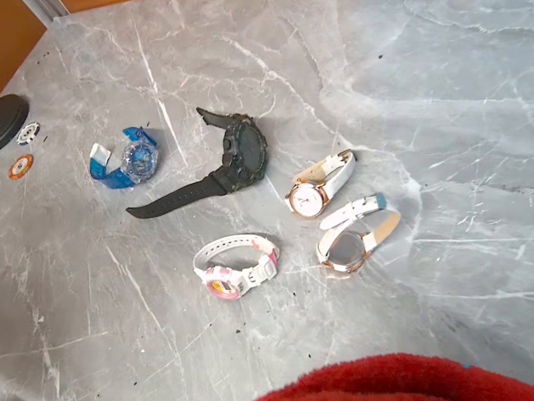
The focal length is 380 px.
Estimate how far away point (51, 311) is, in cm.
37.7
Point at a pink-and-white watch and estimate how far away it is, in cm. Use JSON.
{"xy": [229, 283], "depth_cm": 29.1}
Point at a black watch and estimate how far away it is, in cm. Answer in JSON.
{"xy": [240, 171], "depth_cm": 32.2}
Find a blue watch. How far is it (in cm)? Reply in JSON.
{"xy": [136, 168], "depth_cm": 39.4}
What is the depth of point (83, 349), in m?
0.340
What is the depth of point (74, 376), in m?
0.331
